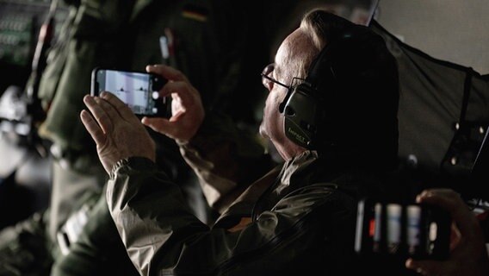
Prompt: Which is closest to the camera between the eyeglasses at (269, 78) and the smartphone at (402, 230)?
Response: the smartphone

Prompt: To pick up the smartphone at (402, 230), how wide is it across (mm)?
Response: 75 millimeters

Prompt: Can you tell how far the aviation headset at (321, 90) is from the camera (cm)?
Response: 190.0 centimeters

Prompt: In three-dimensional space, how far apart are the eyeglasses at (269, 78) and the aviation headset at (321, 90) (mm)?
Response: 171 millimeters

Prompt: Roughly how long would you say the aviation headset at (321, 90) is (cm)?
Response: 22.0 centimeters

